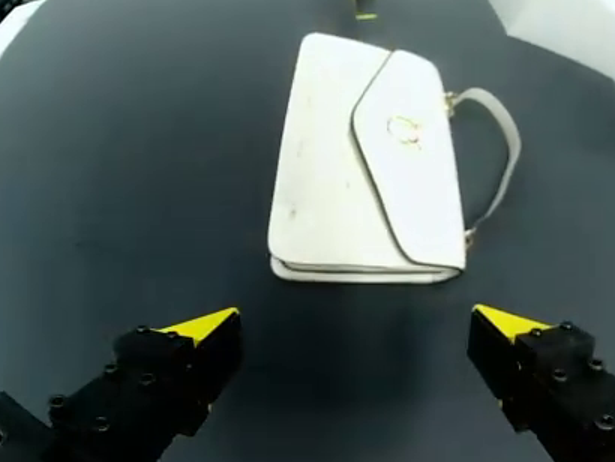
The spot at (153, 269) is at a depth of 0.23 meters.
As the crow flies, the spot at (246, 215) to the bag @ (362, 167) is 0.10 meters.
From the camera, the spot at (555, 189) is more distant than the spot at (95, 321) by 0.05 meters.
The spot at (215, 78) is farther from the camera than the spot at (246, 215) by 0.05 meters.
